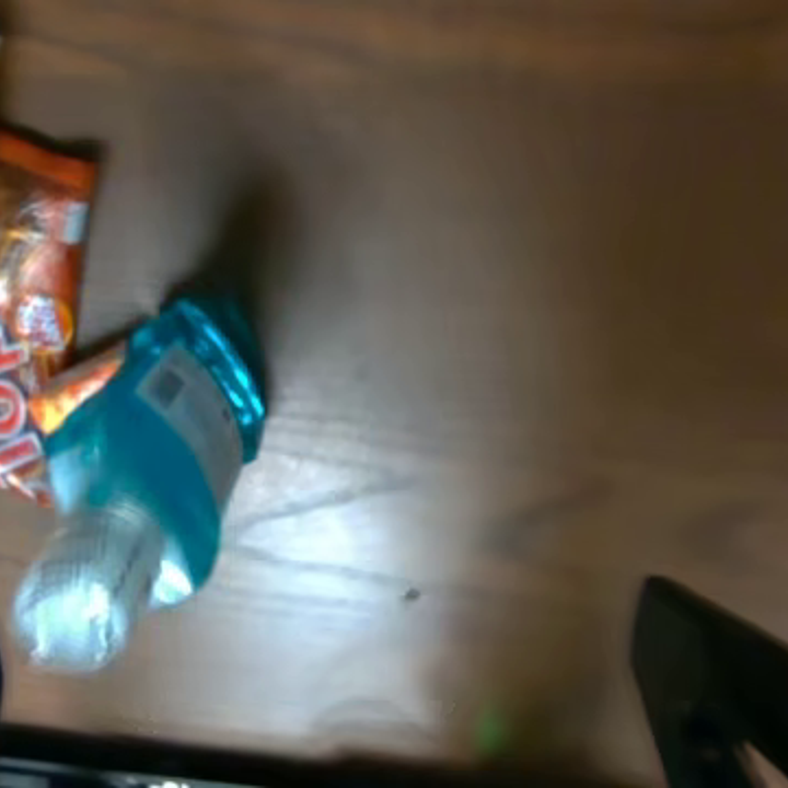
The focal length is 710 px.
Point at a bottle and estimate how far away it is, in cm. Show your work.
Pixel: (152, 447)
Edge pixels: (46, 449), (222, 516)
Size in the image = sqrt((222 - 46)^2 + (516 - 449)^2) = 188 px
True size: about 6.1 cm
Distance from the camera = focal length * true size / size in the image = 710 * 6.1 / 188 = 23.0 cm
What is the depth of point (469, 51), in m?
0.273
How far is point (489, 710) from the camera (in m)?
0.399
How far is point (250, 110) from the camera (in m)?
0.291
